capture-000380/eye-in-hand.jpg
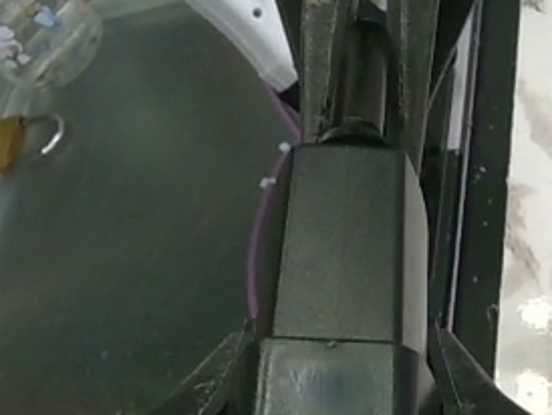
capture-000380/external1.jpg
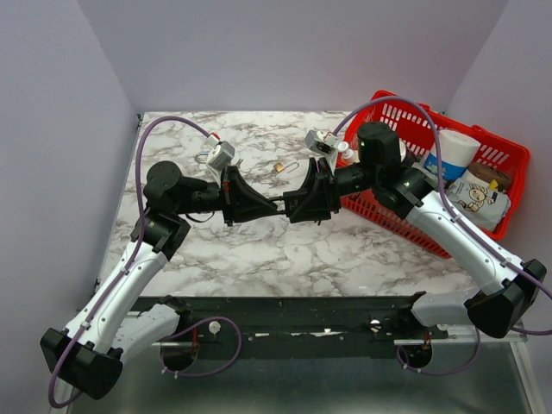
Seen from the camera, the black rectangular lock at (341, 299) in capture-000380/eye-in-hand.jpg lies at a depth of 10.4 centimeters.
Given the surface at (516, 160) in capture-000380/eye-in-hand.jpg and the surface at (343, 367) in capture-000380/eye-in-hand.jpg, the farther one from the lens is the surface at (516, 160) in capture-000380/eye-in-hand.jpg.
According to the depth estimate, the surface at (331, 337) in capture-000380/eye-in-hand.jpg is 10.0 centimeters from the camera.
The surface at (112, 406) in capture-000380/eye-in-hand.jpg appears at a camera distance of 62.8 centimeters.
